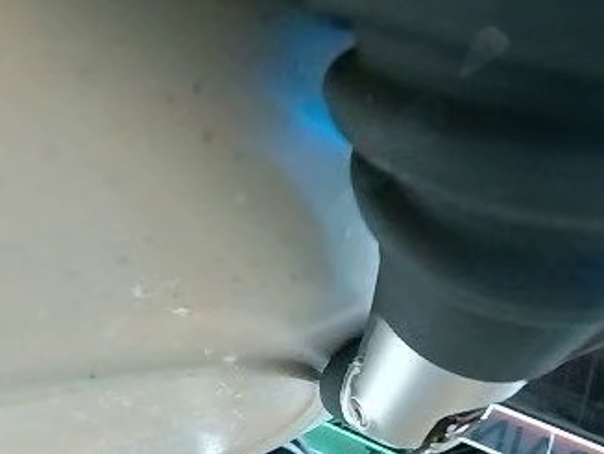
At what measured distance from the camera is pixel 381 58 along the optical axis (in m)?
0.067

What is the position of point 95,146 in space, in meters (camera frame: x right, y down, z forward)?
(-0.031, -0.012, 0.086)

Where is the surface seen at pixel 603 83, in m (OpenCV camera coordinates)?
(0.027, -0.013, 0.061)

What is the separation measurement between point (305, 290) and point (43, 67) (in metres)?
0.067

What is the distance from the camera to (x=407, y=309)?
0.104 metres

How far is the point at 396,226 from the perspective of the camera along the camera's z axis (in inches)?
3.31

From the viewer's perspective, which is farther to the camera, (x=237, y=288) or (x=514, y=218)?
(x=237, y=288)

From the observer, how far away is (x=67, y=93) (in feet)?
0.255

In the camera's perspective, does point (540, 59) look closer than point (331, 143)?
Yes

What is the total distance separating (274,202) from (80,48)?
4.0cm

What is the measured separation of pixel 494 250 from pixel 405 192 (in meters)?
0.014

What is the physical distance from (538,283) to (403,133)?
27 mm

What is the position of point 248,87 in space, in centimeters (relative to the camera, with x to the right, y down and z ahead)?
(-0.8, -1.9, 8.5)

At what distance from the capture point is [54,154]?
0.084 meters

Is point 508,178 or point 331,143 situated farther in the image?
point 331,143

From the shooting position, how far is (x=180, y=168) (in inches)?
3.59

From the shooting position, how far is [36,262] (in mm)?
91

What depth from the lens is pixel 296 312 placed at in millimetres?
125

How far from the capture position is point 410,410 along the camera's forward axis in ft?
0.422

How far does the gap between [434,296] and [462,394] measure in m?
0.036
